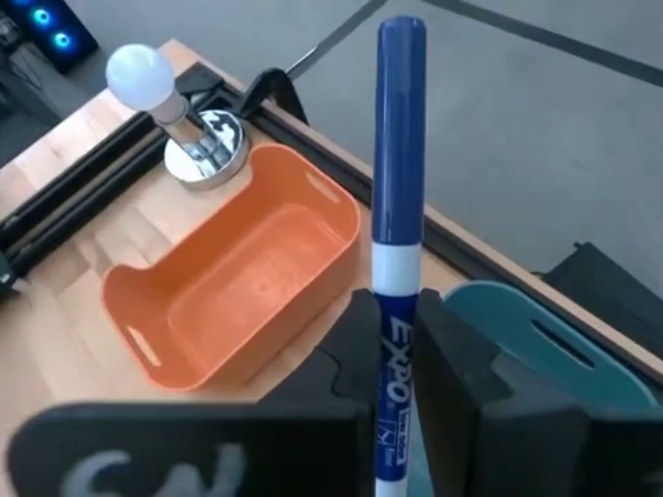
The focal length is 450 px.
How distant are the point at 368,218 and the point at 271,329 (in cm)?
15.8

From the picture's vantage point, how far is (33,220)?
0.539m

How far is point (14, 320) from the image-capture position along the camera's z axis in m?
0.487

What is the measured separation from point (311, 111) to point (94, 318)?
149.4 cm

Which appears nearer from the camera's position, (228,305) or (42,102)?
(228,305)

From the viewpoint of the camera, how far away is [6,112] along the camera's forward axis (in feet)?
5.963

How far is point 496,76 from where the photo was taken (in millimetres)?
1675

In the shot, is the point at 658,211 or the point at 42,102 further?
the point at 42,102

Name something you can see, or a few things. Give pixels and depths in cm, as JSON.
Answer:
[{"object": "blue Expo marker", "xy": [395, 262], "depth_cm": 10.3}]

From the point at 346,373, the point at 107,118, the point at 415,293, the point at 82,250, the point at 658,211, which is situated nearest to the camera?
the point at 346,373

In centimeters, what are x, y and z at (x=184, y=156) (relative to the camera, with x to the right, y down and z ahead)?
(-16.7, -10.5, 51.5)

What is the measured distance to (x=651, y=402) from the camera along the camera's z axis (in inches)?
9.57

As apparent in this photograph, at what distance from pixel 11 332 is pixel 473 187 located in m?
1.294

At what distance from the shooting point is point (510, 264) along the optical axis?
38.3 centimetres

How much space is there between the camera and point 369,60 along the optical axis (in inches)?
74.55

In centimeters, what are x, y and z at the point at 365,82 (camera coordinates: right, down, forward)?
(14.0, -68.4, 183.0)

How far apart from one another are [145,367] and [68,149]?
41.5cm

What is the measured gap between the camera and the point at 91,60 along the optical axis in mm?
2398
